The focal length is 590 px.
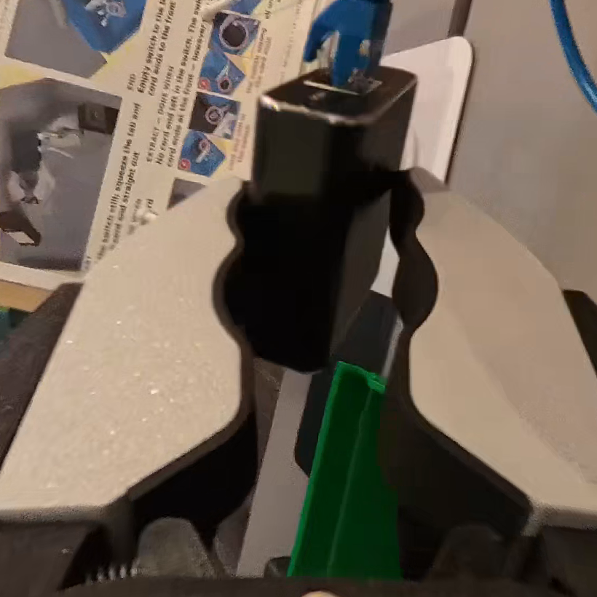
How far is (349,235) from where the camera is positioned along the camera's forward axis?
112 mm

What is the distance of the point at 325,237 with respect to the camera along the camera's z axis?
0.111 m

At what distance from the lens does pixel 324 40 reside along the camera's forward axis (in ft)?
0.388

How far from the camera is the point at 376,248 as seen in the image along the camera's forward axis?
0.131m

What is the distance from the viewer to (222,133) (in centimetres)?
39.5

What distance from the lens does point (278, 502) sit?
639 millimetres

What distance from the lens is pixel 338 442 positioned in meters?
0.380

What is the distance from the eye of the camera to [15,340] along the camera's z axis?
0.282ft
